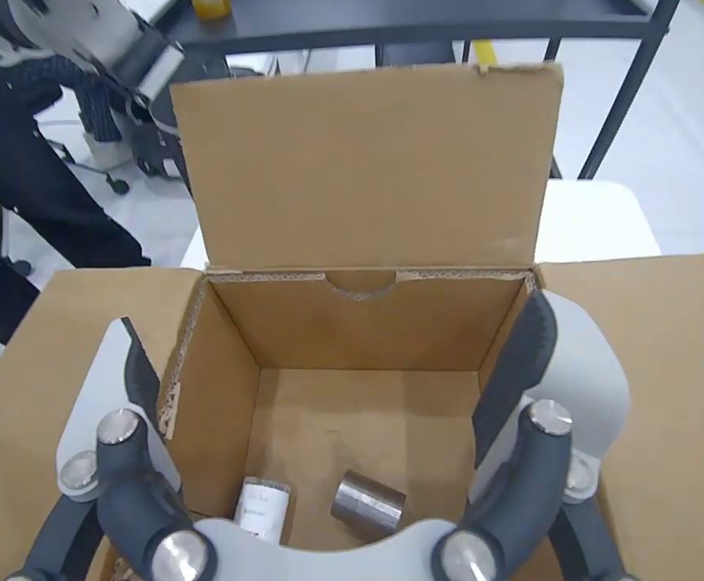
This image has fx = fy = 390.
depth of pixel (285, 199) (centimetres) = 23.7
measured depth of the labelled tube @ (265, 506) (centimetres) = 29.2
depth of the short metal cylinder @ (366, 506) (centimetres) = 28.4
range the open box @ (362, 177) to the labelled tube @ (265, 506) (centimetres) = 24.9
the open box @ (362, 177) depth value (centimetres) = 22.7
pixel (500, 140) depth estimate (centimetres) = 20.9
